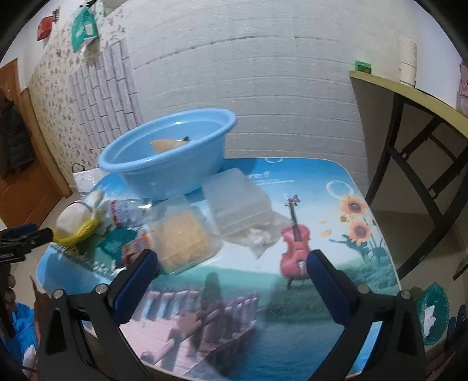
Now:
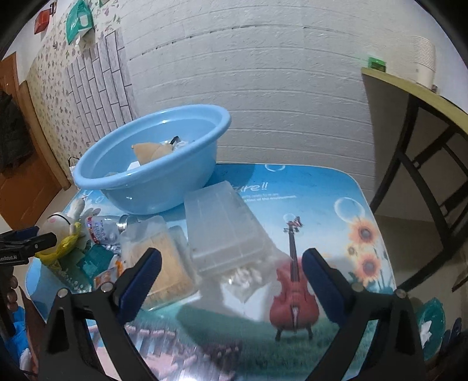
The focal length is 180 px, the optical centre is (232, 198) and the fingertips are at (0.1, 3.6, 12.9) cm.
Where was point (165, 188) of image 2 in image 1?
[183, 174]
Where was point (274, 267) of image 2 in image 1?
[279, 230]
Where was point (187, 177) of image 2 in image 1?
[201, 166]
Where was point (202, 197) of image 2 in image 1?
[217, 178]
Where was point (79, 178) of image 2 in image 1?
[103, 164]
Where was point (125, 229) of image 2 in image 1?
[148, 210]
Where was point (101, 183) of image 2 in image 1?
[125, 166]
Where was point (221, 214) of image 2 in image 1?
[235, 188]
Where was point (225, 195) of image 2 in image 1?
[236, 176]
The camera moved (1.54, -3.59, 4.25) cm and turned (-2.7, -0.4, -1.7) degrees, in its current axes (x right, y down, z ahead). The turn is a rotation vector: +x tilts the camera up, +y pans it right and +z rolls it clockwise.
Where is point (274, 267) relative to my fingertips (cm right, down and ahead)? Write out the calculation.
Match in image 1: (279, 230)
Lens distortion: small
Without the rotation = (279, 230) rotated by (2.7, 0.4, 1.7) degrees = (279, 223)
Disparity in y = 223 − 267 = -44 px
Pixels from centre = 223 − 198 = 25 px
Depth = (focal length × move down − pixels from centre × move ahead) / disparity = (180 × (-3.59) − 25 × 4.25) / (-44) = (-646.2 − 106.25) / (-44) = -752.45 / (-44) = 17.1 cm
Right of the camera ≈ 4.3 cm
Down from the camera ≈ 7.1 cm
Offset = (right, down, depth) − fingertips = (4.3, 7.1, 17.1) − (0.1, 3.6, 12.9) = (4.2, 3.5, 4.2) cm
Between the fingers? no
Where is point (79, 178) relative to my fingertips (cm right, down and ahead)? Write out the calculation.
Match in image 1: (103, 164)
Lens distortion: too large to triangulate
Depth by eye ≈ 15.3 cm
Right of the camera ≈ -18.0 cm
Down from the camera ≈ -2.3 cm
Offset = (right, down, depth) − fingertips = (-18.0, -2.3, 15.3) − (0.1, 3.6, 12.9) = (-18.1, -5.9, 2.4) cm
Between the fingers? no
